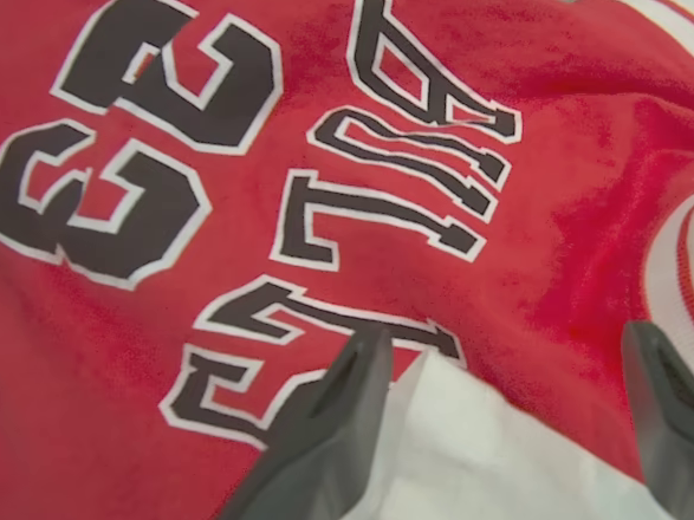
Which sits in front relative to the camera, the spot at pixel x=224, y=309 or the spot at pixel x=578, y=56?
the spot at pixel x=224, y=309
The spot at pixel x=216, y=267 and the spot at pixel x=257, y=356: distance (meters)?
0.028 meters
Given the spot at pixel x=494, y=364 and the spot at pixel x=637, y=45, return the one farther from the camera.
the spot at pixel x=637, y=45
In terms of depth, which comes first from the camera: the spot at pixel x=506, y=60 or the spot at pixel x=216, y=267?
the spot at pixel x=216, y=267
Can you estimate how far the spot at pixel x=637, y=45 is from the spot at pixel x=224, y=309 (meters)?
0.150 meters
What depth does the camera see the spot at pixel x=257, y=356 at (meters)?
0.143 meters
